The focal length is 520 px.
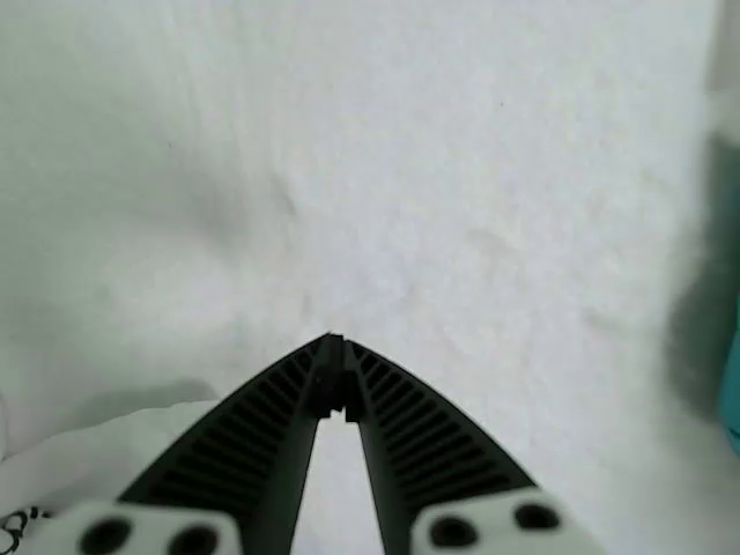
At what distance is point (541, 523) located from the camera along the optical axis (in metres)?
0.08

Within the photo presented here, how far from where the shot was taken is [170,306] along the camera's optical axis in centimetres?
16.7

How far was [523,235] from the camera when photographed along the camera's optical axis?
157 millimetres

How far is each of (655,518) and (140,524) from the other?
0.21 m

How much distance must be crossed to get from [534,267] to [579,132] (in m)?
0.04

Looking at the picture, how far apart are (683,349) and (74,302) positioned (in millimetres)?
199

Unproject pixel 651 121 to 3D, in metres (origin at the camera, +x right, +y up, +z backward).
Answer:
(0.077, 0.042, -0.143)

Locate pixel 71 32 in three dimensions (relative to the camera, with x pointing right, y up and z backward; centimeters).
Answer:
(-7.7, 6.3, -13.4)

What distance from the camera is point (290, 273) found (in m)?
0.16

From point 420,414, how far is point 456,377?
7.9 centimetres

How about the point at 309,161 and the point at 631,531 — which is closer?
the point at 309,161

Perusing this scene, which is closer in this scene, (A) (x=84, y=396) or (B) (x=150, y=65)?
(B) (x=150, y=65)

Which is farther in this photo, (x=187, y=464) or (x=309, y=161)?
(x=309, y=161)

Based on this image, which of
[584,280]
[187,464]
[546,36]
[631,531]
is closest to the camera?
[187,464]

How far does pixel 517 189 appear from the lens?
151mm

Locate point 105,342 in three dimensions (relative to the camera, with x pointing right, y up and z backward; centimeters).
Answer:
(-8.7, -2.2, -17.3)

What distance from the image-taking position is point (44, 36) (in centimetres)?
13.4

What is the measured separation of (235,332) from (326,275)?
3.7 cm

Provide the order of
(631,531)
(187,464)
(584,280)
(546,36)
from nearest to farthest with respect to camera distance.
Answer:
(187,464) < (546,36) < (584,280) < (631,531)

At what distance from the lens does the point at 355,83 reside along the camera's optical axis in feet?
0.46

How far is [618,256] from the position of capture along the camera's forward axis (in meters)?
0.16

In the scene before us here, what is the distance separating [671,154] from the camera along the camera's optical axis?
0.15 meters

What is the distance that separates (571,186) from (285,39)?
8.9 cm
